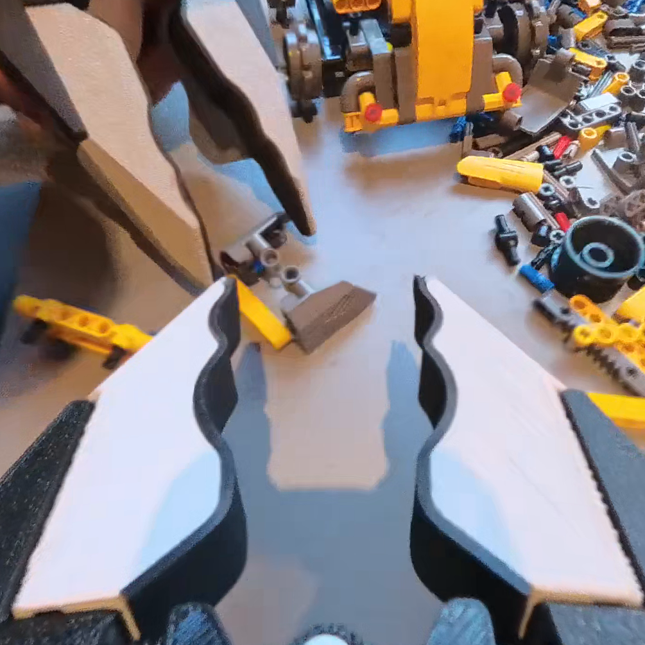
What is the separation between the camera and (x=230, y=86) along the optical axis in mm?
198

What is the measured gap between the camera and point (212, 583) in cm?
7.1

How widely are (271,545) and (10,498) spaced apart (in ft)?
0.37

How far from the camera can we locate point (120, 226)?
239 mm

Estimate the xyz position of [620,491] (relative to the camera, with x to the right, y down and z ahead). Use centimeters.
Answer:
(4.4, 2.5, 7.4)

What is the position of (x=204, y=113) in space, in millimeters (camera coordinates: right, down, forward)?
(-51, -91, 230)

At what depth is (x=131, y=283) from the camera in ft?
0.73

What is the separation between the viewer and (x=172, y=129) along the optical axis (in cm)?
26.9

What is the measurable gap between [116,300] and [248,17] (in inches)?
4.89

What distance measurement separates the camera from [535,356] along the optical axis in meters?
0.20

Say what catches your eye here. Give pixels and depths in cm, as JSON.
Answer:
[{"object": "black wheel", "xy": [595, 257], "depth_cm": 21.2}, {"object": "assembly", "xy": [325, 309], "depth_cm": 20.2}, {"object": "yellow vehicle model", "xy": [422, 33], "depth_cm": 21.6}]

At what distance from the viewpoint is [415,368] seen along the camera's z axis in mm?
201

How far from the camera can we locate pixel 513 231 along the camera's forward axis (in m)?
0.22
